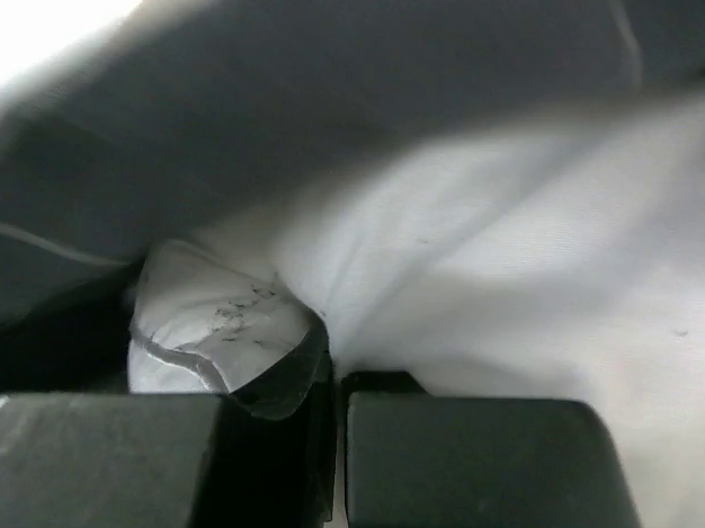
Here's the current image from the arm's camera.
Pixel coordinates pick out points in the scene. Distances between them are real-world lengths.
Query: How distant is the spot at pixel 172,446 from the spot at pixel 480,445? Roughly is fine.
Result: 2 cm
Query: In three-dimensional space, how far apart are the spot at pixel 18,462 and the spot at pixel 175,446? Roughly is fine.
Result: 1 cm
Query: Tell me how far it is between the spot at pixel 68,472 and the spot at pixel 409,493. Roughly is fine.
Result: 2 cm
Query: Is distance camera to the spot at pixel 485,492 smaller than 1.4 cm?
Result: no
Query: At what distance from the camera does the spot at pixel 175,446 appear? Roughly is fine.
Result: 3 cm
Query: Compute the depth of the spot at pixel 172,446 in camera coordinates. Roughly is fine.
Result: 3 cm
